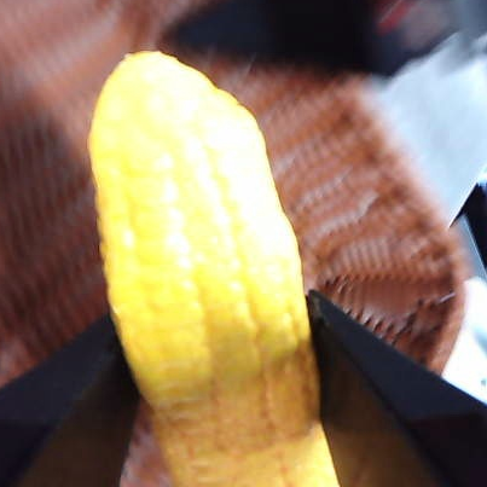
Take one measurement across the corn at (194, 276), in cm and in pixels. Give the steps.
Real size ~ 4.2 cm
Edges: (108, 291), (299, 259)
Size in pixels = sqrt((299 - 108)**2 + (291 - 259)**2) = 194 px
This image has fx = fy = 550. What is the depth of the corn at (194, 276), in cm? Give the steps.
Distance from the camera = focal length * real size / size in pixels = 550 * 4.2 / 194 = 11.9 cm
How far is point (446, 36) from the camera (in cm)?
21.1
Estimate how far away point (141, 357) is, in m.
0.117
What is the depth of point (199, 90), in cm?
12.1
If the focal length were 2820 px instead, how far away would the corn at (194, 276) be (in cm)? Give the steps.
Distance from the camera = focal length * real size / size in pixels = 2820 * 4.2 / 194 = 61.1 cm
